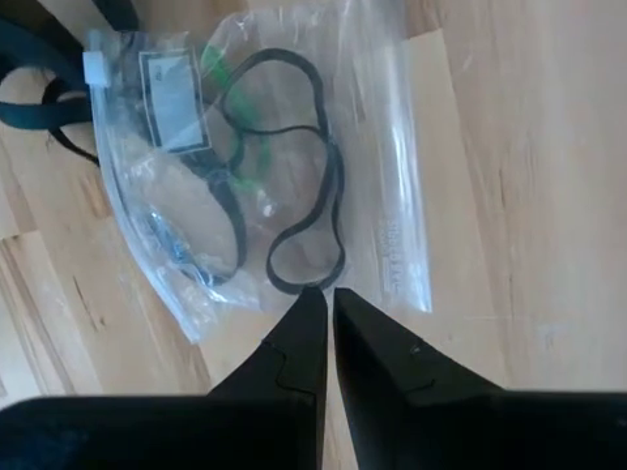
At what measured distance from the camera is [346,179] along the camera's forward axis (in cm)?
22.8

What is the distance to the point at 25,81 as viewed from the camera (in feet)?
0.81

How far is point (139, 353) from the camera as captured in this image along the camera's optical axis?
0.928 ft

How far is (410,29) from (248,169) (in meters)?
0.11

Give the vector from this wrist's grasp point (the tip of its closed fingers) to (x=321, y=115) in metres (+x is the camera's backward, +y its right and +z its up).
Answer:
(-0.112, -0.001, 0.081)

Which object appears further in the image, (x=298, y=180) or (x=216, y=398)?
(x=298, y=180)

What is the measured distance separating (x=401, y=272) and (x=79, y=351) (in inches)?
9.10

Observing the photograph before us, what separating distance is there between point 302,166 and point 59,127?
0.460 ft

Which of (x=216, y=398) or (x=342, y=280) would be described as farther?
(x=342, y=280)

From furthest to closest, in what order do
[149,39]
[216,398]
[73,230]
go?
[73,230] > [149,39] > [216,398]

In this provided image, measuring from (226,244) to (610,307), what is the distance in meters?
0.21

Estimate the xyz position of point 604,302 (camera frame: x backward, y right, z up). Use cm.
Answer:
(-22.2, 14.7, -3.4)

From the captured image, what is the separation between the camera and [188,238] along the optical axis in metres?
0.25

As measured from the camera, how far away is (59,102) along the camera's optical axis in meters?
0.23

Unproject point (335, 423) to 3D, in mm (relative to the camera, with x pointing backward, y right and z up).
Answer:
(-269, 13, -119)

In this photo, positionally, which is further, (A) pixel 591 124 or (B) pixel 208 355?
(B) pixel 208 355

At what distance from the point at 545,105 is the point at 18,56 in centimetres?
24.3

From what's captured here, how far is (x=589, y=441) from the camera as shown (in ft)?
0.12

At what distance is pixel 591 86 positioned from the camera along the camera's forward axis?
19.8cm

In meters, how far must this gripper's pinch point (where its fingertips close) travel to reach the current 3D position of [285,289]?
0.14

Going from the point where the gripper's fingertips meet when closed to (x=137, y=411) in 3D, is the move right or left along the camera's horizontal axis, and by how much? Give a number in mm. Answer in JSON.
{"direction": "left", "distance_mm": 19}

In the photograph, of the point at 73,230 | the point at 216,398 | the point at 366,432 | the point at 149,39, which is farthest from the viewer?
the point at 73,230

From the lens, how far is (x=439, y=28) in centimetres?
20.3

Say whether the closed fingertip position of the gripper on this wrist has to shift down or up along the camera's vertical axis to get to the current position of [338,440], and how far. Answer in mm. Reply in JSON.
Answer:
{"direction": "down", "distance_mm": 113}

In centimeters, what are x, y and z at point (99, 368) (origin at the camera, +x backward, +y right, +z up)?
(-29.3, -15.2, -9.5)

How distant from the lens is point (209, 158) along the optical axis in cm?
23.8
